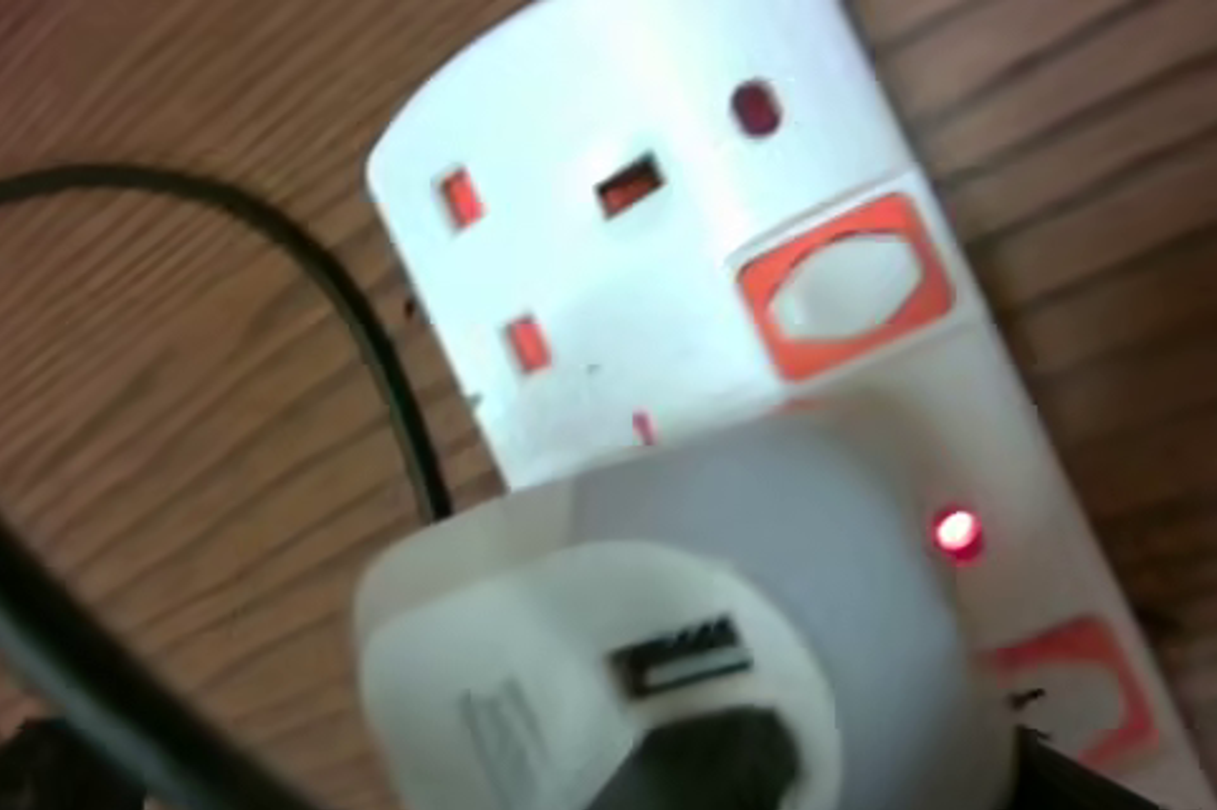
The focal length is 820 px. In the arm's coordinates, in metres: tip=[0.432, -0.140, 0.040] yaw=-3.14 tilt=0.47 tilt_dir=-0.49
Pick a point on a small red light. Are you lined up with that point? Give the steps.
Small red light: at (960, 530)
Going straight down, the gripper lands at: (542, 753)
Gap right in the image: about 0.041 m
Gap up in the image: about 0.025 m
Image right, in the arm's axes = (cos(yaw), sin(yaw)) = (cos(-3.14), sin(-3.14)) = (-1.000, -0.002)
Image up, in the arm's axes = (-sin(yaw), cos(yaw)) = (0.002, -1.000)
Move = gap right * image right + gap up * image up = 0.041 * (-1.000, -0.002) + 0.025 * (0.002, -1.000) = (-0.041, -0.025) m
New position = tip + move = (0.432, -0.140) + (-0.041, -0.025) = (0.391, -0.165) m
Length of the move = sqrt((-0.041)^2 + (-0.025)^2) = 0.048 m
Lined up (within 0.02 m)? 0.048 >= 0.02, so no
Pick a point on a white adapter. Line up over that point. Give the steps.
White adapter: at (600, 608)
Going straight down, the gripper lands at: (542, 753)
Gap right in the image: about 0.010 m
Gap up in the image: about 0.023 m
Image right, in the arm's axes = (cos(yaw), sin(yaw)) = (cos(-3.14), sin(-3.14)) = (-1.000, -0.002)
Image up, in the arm's axes = (-sin(yaw), cos(yaw)) = (0.002, -1.000)
Move = gap right * image right + gap up * image up = 0.010 * (-1.000, -0.002) + 0.023 * (0.002, -1.000) = (-0.010, -0.023) m
New position = tip + move = (0.432, -0.140) + (-0.010, -0.023) = (0.422, -0.163) m
Length of the move = sqrt((-0.010)^2 + (-0.023)^2) = 0.025 m
Already lined up (within 0.02 m)? 0.025 >= 0.02, so no
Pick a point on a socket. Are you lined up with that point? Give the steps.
Socket: at (631, 229)
Going straight down, the gripper lands at: (542, 753)
Gap right in the image: about 0.000 m
Gap up in the image: about 0.059 m
Image right, in the arm's axes = (cos(yaw), sin(yaw)) = (cos(-3.14), sin(-3.14)) = (-1.000, -0.002)
Image up, in the arm's axes = (-sin(yaw), cos(yaw)) = (0.002, -1.000)
Move = gap right * image right + gap up * image up = 0.000 * (-1.000, -0.002) + 0.059 * (0.002, -1.000) = (0.000, -0.059) m
New position = tip + move = (0.432, -0.140) + (0.000, -0.059) = (0.432, -0.199) m
Length of the move = sqrt(0.000^2 + (-0.059)^2) = 0.059 m
Lined up (within 0.02 m)? 0.059 >= 0.02, so no
